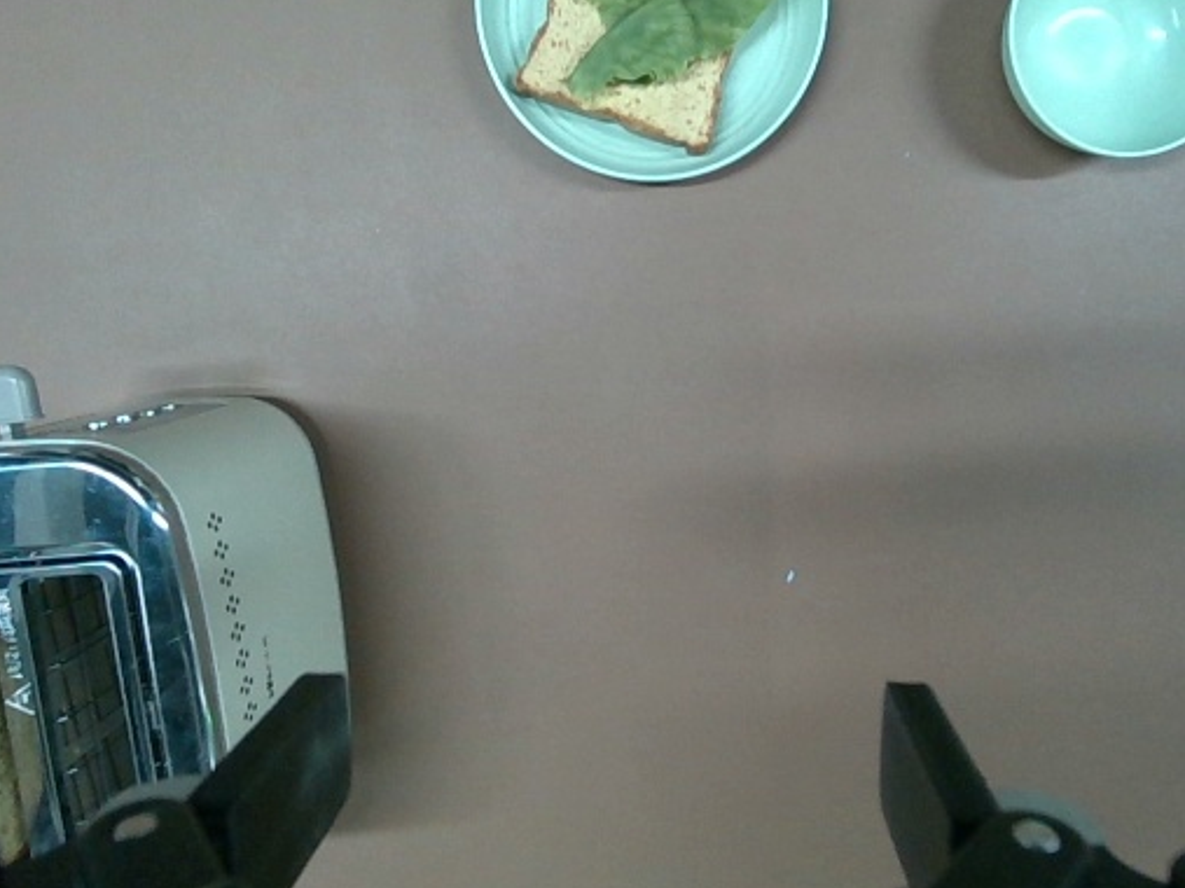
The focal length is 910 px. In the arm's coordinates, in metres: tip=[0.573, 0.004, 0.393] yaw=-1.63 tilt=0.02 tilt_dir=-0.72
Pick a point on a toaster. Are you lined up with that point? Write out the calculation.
Toaster: pixel (141, 613)
Where the gripper would land: (650, 443)
Error right in the image ≈ -0.217 m
Error up in the image ≈ -0.047 m
Image right, in the arm's axes = (cos(yaw), sin(yaw)) = (cos(-1.63), sin(-1.63)) = (-0.059, -0.998)
Image up, in the arm's axes = (-sin(yaw), cos(yaw)) = (0.998, -0.059)
Move = error right * image right + error up * image up = -0.217 * (-0.059, -0.998) + (-0.047) * (0.998, -0.059) = (-0.034, 0.219) m
Goal = tip + move = (0.573, 0.004) + (-0.034, 0.219) = (0.539, 0.223) m
Distance to move = sqrt((-0.034)^2 + 0.219^2) = 0.222 m
Lined up (within 0.02 m)? 0.222 >= 0.02, so no
